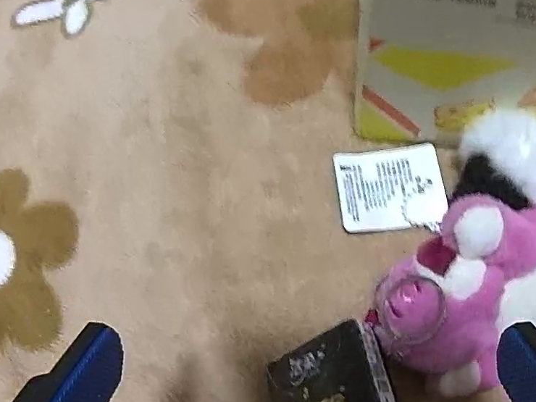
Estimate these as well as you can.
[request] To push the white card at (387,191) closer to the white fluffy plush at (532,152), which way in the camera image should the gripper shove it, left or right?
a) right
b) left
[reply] a
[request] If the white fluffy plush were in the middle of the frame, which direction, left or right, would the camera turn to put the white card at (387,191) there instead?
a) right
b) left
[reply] b
